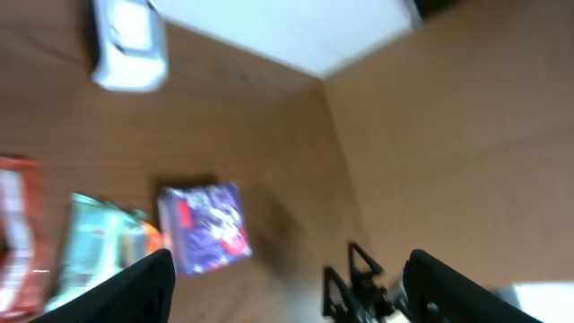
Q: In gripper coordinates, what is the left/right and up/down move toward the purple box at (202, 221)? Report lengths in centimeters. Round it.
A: 13 centimeters left / 19 centimeters down.
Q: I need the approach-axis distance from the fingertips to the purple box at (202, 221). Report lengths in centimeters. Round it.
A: Approximately 28 centimeters.
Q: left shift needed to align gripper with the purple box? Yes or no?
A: yes
